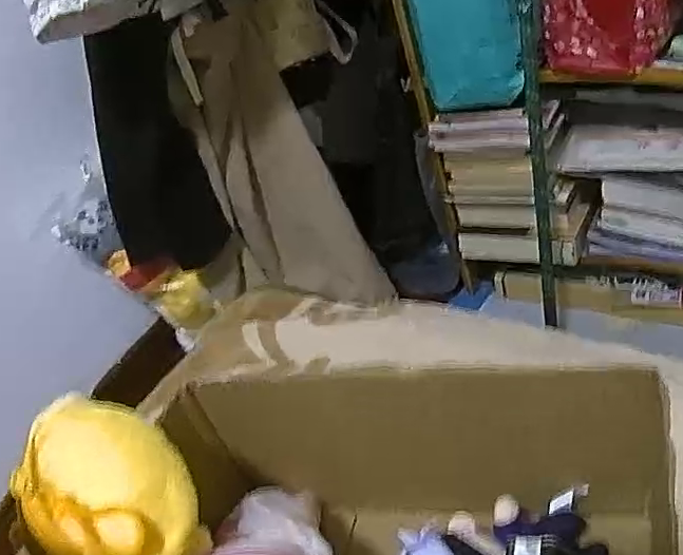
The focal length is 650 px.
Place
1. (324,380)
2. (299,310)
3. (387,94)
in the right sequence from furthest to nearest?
(387,94) → (299,310) → (324,380)

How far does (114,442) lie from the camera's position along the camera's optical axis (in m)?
0.256

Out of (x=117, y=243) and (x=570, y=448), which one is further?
(x=117, y=243)

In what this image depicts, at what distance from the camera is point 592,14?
30.74 inches

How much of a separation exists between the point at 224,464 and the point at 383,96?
874mm

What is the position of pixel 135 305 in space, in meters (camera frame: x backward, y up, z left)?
(-1.331, -0.041, 0.436)

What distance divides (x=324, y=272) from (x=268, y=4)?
0.475m

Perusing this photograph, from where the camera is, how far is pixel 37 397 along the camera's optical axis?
1.178m

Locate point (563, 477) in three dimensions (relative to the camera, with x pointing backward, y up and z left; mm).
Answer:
(-291, -96, -106)

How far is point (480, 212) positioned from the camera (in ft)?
3.456

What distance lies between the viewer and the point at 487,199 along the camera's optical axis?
1028 mm

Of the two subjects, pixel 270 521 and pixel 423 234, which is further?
pixel 423 234

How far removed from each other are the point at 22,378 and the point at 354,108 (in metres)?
0.781

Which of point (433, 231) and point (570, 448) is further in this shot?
point (433, 231)

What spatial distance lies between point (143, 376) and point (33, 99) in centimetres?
61.6

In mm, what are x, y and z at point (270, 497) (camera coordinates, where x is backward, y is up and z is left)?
(-307, -105, 38)

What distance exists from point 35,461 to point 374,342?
1.025 ft

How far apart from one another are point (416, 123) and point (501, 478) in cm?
86.5

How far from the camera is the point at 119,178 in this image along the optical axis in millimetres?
1018

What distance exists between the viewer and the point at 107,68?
3.077ft

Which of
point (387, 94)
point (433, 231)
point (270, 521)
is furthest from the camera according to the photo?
point (433, 231)

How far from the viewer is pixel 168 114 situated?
0.981m

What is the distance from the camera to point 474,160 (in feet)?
3.255
